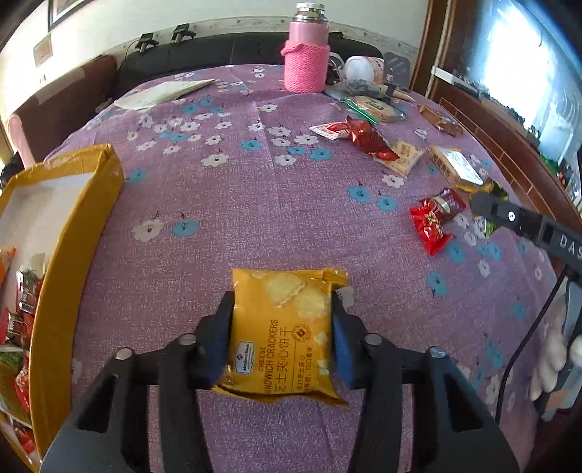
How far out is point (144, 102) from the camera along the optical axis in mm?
336

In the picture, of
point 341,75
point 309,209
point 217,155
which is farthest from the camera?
point 341,75

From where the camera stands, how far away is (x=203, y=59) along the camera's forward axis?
0.98m

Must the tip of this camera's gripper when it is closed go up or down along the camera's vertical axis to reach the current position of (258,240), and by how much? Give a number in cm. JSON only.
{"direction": "up", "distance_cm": 3.3}

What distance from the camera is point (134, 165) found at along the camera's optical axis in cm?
20.3

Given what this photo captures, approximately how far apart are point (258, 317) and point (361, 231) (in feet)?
0.36

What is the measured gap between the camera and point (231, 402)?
3.63 inches

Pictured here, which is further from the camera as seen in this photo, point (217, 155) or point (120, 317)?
point (217, 155)

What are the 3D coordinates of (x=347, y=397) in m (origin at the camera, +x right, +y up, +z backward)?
(0.037, -0.087, -0.096)

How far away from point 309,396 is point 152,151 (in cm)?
27.5

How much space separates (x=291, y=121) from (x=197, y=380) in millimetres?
287

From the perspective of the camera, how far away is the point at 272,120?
0.26m

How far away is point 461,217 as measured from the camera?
7.40 inches

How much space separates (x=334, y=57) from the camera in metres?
0.38

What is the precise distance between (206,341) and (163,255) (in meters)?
0.09

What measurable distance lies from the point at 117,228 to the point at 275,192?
140mm

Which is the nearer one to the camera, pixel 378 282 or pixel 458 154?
pixel 378 282

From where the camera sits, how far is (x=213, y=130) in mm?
244

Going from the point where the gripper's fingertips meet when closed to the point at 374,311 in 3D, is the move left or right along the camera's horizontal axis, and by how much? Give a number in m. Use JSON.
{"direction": "right", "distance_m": 0.059}

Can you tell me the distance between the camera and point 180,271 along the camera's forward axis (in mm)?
136

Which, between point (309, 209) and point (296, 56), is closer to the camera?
point (309, 209)

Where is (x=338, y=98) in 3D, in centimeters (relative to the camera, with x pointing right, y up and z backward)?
(10.5, 25.3, -33.8)

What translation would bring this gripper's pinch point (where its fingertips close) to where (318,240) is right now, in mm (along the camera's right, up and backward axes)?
(27, 33, -27)

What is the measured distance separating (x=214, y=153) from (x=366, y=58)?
453 millimetres

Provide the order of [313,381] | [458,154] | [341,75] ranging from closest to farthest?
[313,381]
[458,154]
[341,75]

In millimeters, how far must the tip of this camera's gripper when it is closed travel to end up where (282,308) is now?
34

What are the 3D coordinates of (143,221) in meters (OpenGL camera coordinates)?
(-0.111, 0.014, -0.158)
